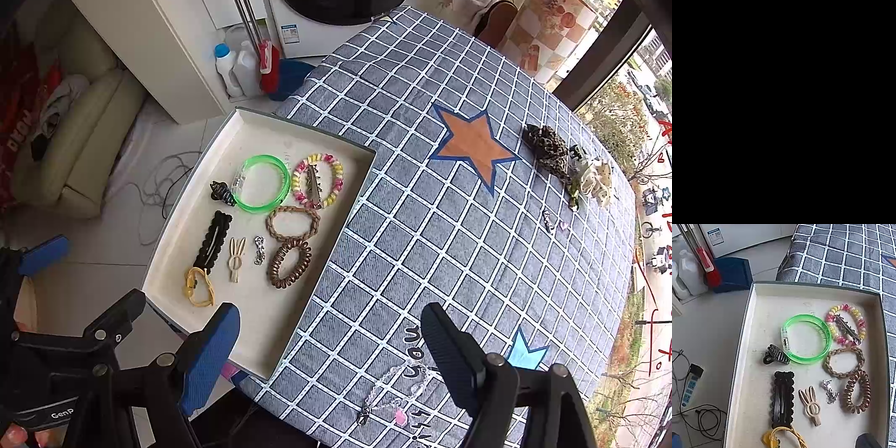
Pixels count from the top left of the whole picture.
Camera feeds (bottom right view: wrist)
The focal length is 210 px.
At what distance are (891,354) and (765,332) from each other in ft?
0.686

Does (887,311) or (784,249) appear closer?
(887,311)

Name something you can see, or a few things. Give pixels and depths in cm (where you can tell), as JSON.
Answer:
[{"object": "green translucent bangle", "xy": [806, 339]}, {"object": "bronze spiral hair tie", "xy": [857, 392]}, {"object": "small silver trinket", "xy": [830, 392], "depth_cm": 28.1}, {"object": "black scalloped snap clip", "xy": [783, 400], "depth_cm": 27.5}, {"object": "yellow elastic hair tie", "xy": [786, 444]}, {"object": "beige bunny-shaped clip", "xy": [809, 405], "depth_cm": 27.4}]

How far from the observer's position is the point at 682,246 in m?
0.942

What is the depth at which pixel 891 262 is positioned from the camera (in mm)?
404

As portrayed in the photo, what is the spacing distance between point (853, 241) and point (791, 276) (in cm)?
18.7

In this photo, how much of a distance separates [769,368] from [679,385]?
0.756 m

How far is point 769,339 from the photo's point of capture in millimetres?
323

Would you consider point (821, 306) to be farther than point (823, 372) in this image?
Yes

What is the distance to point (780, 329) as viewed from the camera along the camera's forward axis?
32.9 cm

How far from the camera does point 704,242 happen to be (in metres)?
1.040

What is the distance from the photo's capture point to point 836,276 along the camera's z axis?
38.5 centimetres

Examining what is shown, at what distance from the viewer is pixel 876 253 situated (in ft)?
1.348

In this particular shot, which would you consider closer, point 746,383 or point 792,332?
point 746,383

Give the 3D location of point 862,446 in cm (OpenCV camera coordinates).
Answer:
(4.2, 5.5, 9.1)

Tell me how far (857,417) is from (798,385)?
3.83 inches

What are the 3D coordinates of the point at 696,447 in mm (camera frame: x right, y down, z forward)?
(-377, 472, 743)

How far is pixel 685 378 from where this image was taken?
2.897 ft
